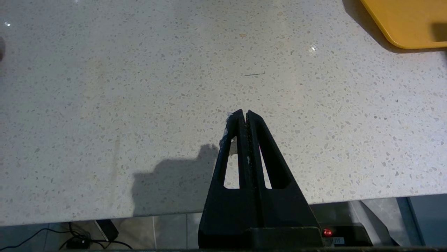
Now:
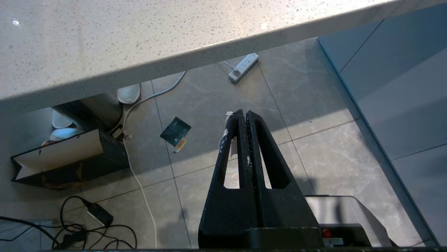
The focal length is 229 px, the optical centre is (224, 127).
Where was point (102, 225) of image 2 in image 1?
[106, 239]
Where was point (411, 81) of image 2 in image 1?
out of view
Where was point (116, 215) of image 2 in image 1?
[122, 231]
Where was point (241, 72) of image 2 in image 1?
hidden
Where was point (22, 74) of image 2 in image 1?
[40, 194]
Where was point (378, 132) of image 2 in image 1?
[421, 218]
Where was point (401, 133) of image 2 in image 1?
out of view
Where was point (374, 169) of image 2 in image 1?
out of view
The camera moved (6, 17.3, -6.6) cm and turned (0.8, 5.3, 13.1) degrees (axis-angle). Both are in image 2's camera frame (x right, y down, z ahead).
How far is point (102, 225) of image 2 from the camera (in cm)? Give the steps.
In image 1: (106, 239)
Lens distortion: small
Without the rotation = (106, 239) rotated by (-0.8, -5.3, -13.1) degrees = (108, 276)
Disparity in y = 276 - 225 = 51 px
Pixels from centre = 276 - 127 = 149 px
Depth = (focal length * move down - pixels from centre * move ahead) / disparity = (229 * 17.3 - 149 * (-6.6)) / 51 = (3961.7 - (-983.4)) / 51 = 4945.1 / 51 = 97.0 cm
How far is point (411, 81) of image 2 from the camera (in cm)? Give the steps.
In image 1: out of view, so can't triangulate
Depth ≈ 80.4 cm
